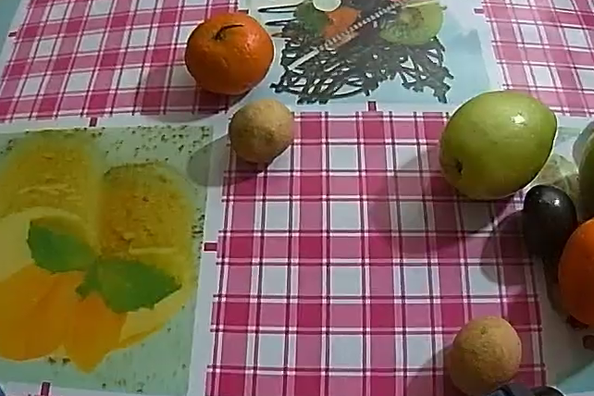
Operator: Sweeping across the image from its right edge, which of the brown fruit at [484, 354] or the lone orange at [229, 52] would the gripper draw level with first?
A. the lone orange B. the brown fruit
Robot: B. the brown fruit
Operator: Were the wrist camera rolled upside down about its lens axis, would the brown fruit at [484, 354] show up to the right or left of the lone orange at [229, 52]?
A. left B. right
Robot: A. left
